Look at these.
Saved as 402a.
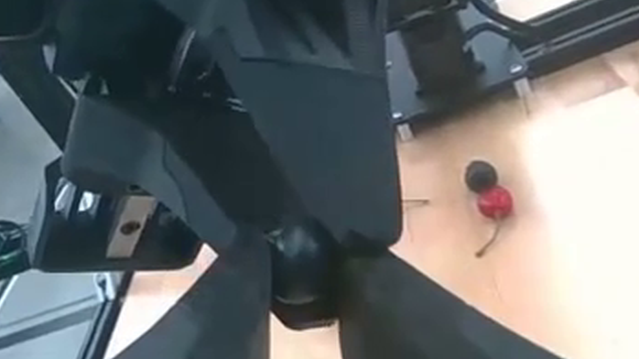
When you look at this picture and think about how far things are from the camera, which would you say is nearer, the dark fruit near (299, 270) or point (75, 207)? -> The nearer one is the dark fruit near (299, 270).
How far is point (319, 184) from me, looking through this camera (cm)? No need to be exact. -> Somewhere near 10 cm.
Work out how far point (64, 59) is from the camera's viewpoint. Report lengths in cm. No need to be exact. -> Looks like 15 cm.
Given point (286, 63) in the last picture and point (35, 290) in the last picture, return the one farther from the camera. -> Point (35, 290) in the last picture sits farther back.
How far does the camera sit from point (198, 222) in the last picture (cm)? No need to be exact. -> 13 cm or so.
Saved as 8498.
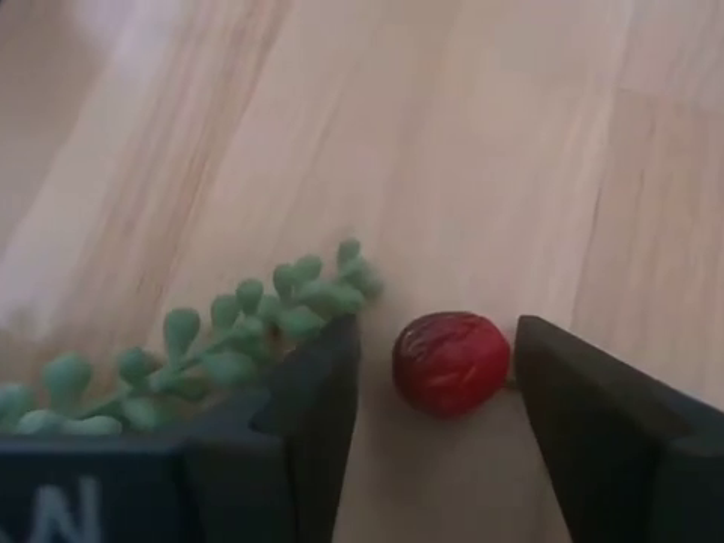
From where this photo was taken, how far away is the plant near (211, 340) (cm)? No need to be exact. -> I'd say 11 cm.
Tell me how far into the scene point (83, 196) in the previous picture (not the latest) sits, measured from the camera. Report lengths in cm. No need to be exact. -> The depth is 18 cm.
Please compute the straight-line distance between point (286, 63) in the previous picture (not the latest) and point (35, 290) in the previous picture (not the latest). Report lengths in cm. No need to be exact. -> Somewhere around 240 cm.
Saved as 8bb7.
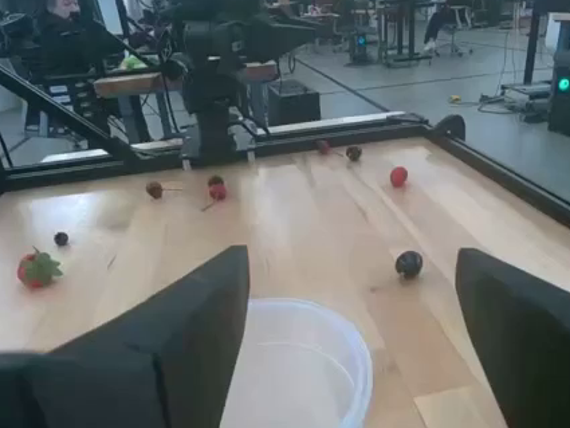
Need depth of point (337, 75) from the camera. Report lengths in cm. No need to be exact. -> Roughly 465 cm.
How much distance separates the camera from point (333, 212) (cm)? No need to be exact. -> It's about 53 cm away.
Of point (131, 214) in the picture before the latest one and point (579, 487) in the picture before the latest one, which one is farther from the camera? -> Point (131, 214) in the picture before the latest one, by depth.
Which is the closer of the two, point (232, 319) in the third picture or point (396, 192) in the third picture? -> Point (232, 319) in the third picture is nearer.
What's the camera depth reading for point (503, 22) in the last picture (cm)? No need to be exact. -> Point (503, 22) in the last picture sits about 468 cm away.
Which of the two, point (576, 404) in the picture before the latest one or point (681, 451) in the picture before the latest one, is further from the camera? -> Looks like point (576, 404) in the picture before the latest one.
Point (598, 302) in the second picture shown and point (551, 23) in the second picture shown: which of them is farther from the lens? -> I think point (551, 23) in the second picture shown.
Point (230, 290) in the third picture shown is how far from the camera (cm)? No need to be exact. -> Estimated at 10 cm.
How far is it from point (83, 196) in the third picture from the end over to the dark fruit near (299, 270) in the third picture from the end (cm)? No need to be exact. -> Around 10 cm.
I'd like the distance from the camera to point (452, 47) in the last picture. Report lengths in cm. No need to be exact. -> Estimated at 492 cm.
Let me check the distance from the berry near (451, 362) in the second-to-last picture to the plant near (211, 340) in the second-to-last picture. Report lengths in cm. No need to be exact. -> Estimated: 5 cm.
